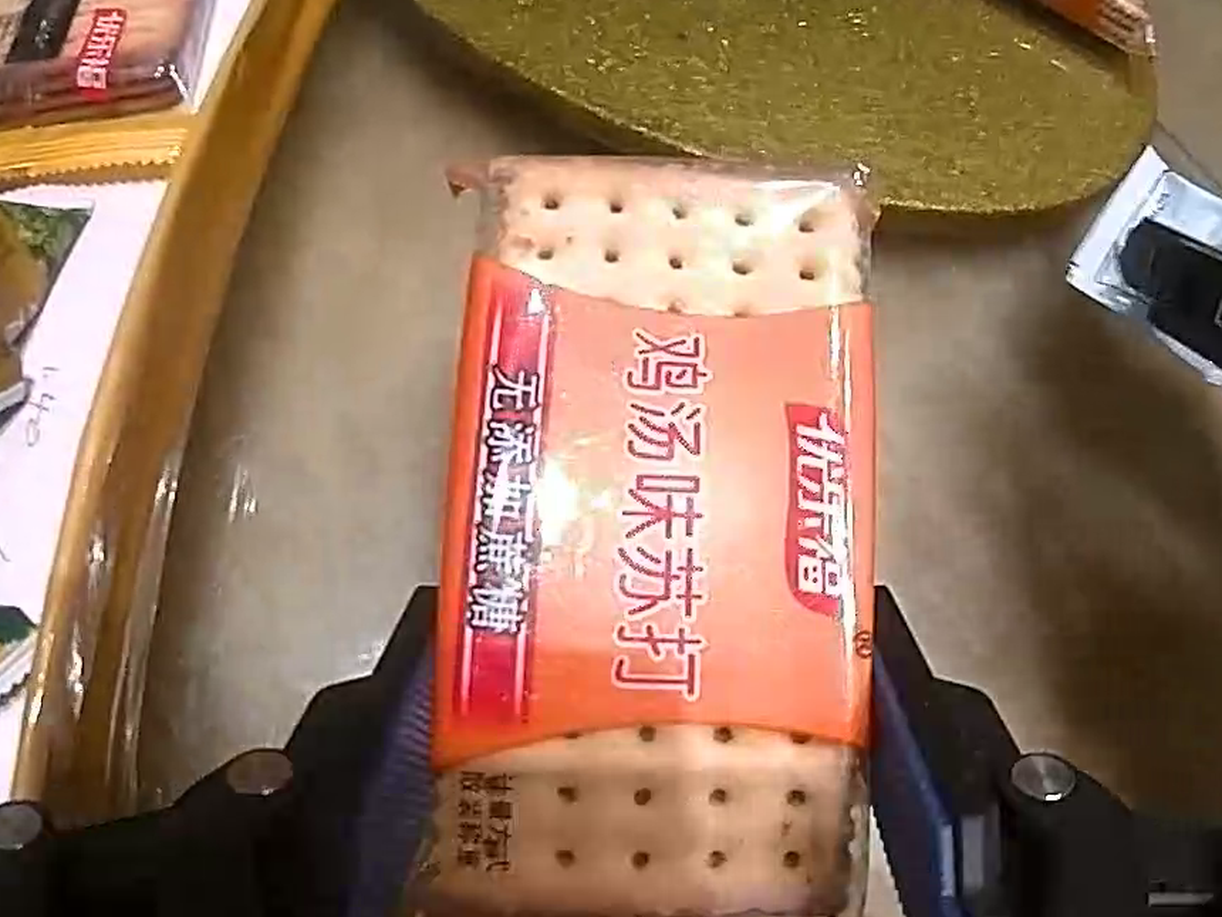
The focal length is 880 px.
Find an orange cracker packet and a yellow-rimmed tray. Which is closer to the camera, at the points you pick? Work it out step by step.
Orange cracker packet: at (660, 506), depth ≈ 10.6 cm
Yellow-rimmed tray: at (76, 751), depth ≈ 8.2 cm
Comparison: 8.2 < 10.6
Closer to the camera: yellow-rimmed tray
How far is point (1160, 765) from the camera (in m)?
0.175
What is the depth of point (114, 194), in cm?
15.3
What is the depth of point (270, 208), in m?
0.199
